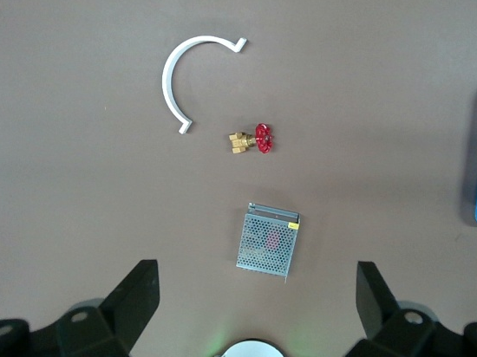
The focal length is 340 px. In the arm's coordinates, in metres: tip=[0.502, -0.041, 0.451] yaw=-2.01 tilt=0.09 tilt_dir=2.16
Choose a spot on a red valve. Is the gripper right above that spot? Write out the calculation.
Red valve: pixel (264, 136)
Where the gripper would land: (284, 145)
Offset right in the image ≈ -0.033 m
Offset up in the image ≈ 0.022 m
Image right, in the arm's axes = (cos(yaw), sin(yaw)) = (cos(-2.01), sin(-2.01)) = (-0.425, -0.905)
Image up, in the arm's axes = (-sin(yaw), cos(yaw)) = (0.905, -0.425)
Move = offset right × image right + offset up × image up = -0.033 × (-0.425, -0.905) + 0.022 × (0.905, -0.425) = (0.034, 0.021) m
Target = tip + move = (0.502, -0.041) + (0.034, 0.021) = (0.536, -0.020) m
Length of the move = √(0.034² + 0.021²) = 0.040 m
Lined up (within 0.02 m)? 0.040 ≥ 0.02, so no
